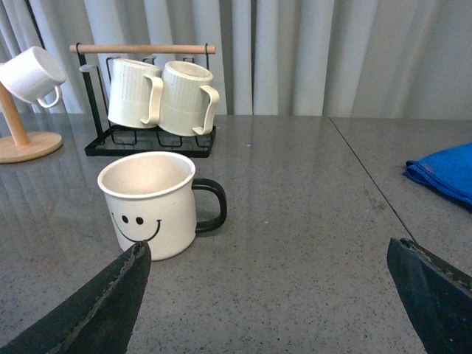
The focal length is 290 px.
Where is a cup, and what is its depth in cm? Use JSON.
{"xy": [153, 203], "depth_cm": 26.1}
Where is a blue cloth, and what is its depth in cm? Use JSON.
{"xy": [446, 172], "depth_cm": 41.6}
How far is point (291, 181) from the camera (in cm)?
44.1
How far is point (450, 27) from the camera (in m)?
0.644
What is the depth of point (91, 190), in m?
0.417
